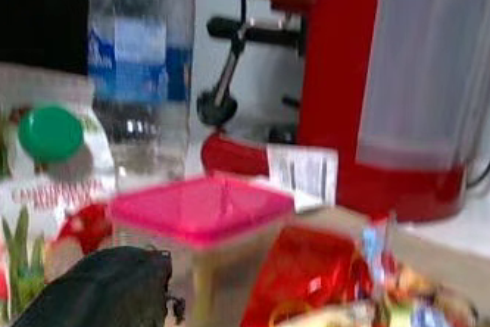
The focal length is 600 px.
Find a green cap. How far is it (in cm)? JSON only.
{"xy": [50, 131], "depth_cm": 28.4}
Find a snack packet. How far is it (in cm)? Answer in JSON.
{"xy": [345, 317], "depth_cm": 25.7}
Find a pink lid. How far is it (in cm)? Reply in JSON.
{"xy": [200, 212], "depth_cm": 27.2}
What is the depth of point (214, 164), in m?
0.583
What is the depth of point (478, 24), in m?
0.510
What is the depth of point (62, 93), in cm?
30.2
